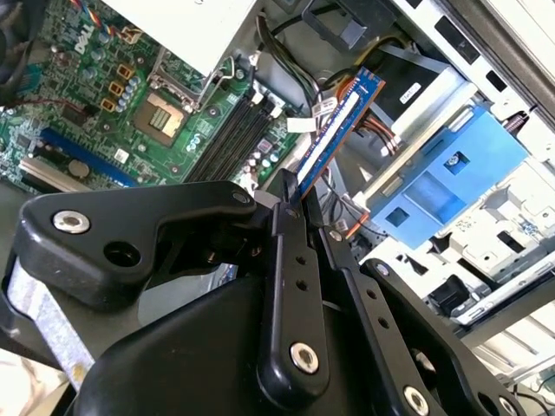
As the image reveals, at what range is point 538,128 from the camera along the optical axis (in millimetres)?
179

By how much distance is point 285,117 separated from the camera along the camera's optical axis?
327 millimetres

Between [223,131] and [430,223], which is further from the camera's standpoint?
[223,131]

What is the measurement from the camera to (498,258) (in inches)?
9.02

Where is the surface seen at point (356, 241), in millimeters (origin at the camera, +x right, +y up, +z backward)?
(94, -40, -404)

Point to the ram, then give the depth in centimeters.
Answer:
(338,130), 13.5 centimeters

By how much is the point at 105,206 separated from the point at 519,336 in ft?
2.02

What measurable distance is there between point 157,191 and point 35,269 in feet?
0.12

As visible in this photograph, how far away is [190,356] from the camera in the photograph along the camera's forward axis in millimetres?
61

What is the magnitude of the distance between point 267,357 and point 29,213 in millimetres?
54

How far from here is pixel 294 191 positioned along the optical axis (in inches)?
5.63

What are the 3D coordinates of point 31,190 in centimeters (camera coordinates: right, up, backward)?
(-26.3, 1.8, -36.5)

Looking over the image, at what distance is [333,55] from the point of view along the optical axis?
0.31 meters

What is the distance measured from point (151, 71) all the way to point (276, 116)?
0.391 feet

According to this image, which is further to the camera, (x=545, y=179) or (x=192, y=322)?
(x=545, y=179)

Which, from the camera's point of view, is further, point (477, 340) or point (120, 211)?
point (477, 340)

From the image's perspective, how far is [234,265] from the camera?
116 mm

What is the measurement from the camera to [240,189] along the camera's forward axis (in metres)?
0.12
